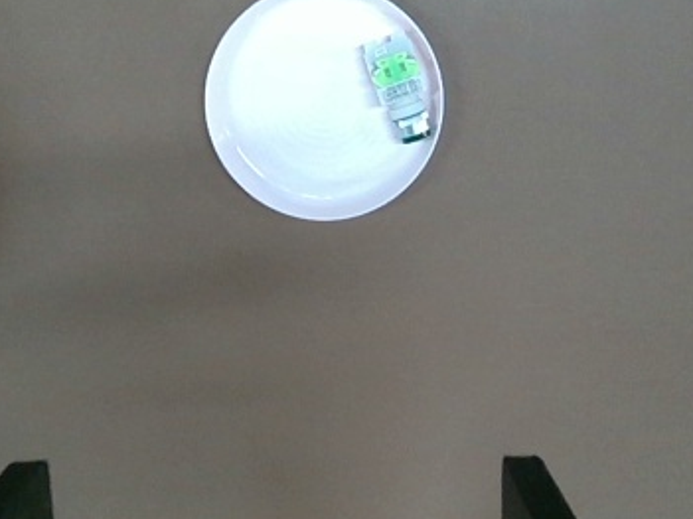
(1) I'd like the distance from the camera to the spot at 419,38.
Solution: It's about 56.8 centimeters away.
(2) Figure out whether the spot at 587,492 or the spot at 297,6 is nearer the camera.
Solution: The spot at 297,6 is closer to the camera.
(3) What depth would a depth sensor at the camera report for the spot at 4,312?
Solution: That's 65.2 centimeters.
(4) which of the spot at 162,377 and the spot at 666,2 does the camera see from farther away
Solution: That's the spot at 162,377.
(5) Determine whether the spot at 237,452 is located at a distance greater than 29 centimeters from the camera. True or false?
Solution: true
(6) How far does the spot at 162,377 sit from the spot at 587,492?
Solution: It's about 38.5 centimeters.
